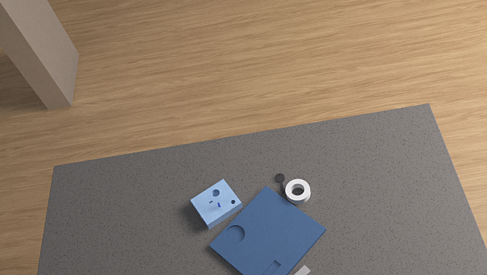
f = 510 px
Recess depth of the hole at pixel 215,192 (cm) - 1.2 cm
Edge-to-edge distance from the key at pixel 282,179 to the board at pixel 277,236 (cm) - 1.0 cm
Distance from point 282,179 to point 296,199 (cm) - 7.6 cm
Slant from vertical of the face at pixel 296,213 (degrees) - 90 degrees
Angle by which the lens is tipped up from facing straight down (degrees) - 37 degrees
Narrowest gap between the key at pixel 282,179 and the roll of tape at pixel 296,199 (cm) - 0.4 cm
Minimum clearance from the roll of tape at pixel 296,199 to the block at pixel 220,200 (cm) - 10.5 cm
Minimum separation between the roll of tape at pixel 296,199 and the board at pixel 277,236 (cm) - 0.5 cm
